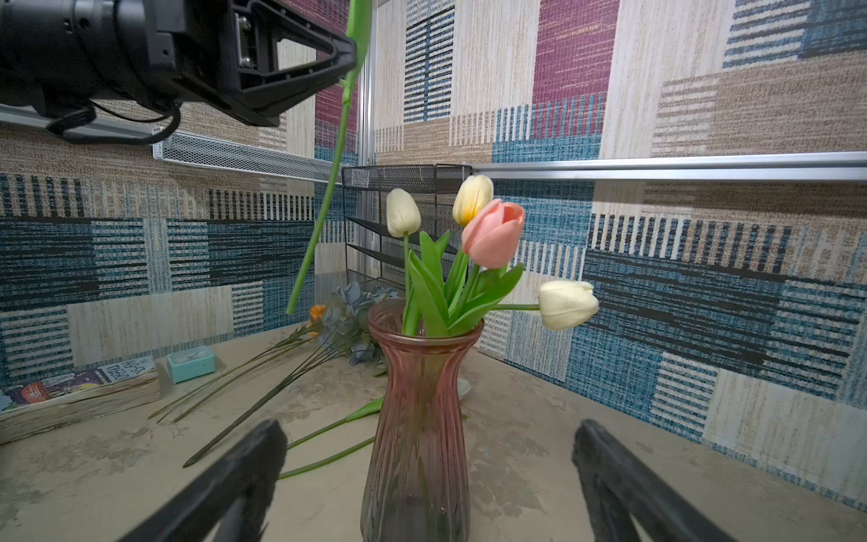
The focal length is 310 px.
Does the white tulip seen at column 567, row 300 measure wider than 25mm across? -> Yes.
The pink tulip seen at column 492, row 232 — how wide is it in reality? -> 32mm.
Please compare the pink tulip seen at column 492, row 232 and the yellow tulip seen at column 474, row 196 and say which is nearer to the camera. -> The pink tulip.
